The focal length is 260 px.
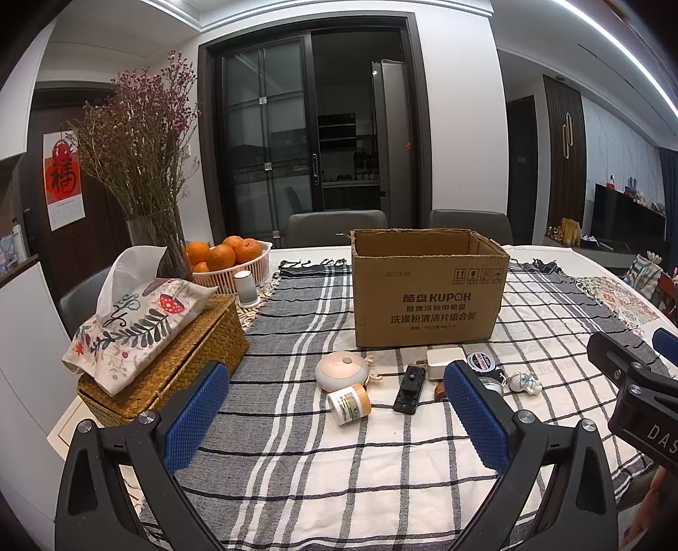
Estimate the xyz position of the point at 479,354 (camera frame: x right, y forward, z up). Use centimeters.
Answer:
(20.6, 32.7, -9.6)

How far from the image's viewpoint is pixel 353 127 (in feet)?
10.288

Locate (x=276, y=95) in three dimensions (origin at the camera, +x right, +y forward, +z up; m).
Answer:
(-0.412, 1.400, 1.328)

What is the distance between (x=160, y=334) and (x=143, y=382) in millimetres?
63

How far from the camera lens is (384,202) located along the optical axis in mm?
1822

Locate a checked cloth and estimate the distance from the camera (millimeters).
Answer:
[297,458], 235 millimeters

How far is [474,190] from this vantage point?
4.879 ft

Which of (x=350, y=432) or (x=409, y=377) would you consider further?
(x=409, y=377)

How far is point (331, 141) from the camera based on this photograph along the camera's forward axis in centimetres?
330.2

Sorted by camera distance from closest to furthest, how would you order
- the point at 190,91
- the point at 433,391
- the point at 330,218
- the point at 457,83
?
the point at 433,391
the point at 330,218
the point at 457,83
the point at 190,91

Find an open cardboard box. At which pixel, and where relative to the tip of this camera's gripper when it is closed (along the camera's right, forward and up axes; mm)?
[428,293], offset (127, 211, 28)

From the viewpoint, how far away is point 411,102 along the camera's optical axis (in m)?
1.377

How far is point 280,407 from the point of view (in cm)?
30.3

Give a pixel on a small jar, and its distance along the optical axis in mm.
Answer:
(348, 404), 263 mm

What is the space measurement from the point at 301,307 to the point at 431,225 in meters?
0.629

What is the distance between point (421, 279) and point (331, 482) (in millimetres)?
268

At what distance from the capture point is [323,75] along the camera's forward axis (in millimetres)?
2666

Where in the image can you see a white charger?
(445, 361)

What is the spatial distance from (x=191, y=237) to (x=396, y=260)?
193.7 cm

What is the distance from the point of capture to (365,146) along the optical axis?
10.781 feet

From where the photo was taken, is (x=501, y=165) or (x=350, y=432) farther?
(x=501, y=165)

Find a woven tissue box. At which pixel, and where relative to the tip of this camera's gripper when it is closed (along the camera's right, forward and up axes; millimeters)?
(182, 360), offset (-174, 122, -48)
